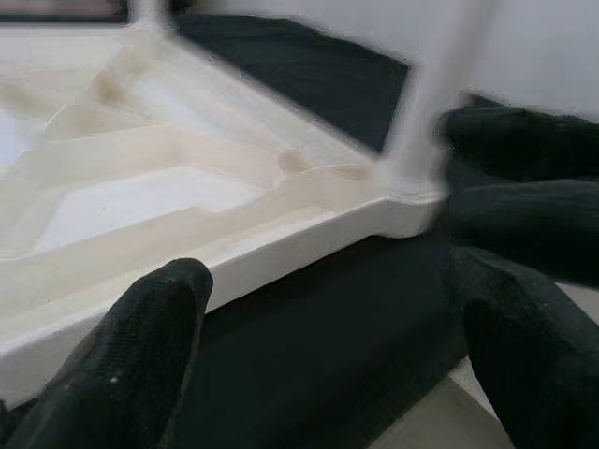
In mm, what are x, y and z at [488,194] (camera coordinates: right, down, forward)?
(53, -9, 108)

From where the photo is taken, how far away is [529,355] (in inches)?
2.64

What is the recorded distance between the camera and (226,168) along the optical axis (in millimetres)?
292

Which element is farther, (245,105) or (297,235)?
(245,105)

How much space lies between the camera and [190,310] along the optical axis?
0.278 feet

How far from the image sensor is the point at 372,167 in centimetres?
28.8

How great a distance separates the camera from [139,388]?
0.062 m

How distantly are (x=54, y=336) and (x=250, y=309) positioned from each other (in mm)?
91

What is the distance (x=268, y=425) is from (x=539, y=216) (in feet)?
0.444

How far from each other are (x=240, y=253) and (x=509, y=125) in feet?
0.419

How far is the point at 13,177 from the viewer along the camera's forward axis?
0.244 m

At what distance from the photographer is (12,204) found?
0.229 m

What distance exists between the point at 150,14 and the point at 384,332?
48.9 centimetres

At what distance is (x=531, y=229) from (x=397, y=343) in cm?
12.8

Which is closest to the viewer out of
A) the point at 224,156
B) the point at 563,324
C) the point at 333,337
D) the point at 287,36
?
the point at 563,324

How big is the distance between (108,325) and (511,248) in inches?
3.78

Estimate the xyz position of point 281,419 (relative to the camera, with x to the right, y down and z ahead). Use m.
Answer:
(-0.009, 0.086, 0.168)

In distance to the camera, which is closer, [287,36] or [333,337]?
[333,337]

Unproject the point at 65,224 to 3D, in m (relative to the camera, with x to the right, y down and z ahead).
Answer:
(-0.140, -0.001, 0.224)

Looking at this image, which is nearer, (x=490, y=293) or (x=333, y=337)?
(x=490, y=293)

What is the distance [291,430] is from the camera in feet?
0.543

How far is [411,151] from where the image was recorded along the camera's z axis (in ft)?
0.847

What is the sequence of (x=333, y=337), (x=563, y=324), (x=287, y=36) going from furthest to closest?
1. (x=287, y=36)
2. (x=333, y=337)
3. (x=563, y=324)
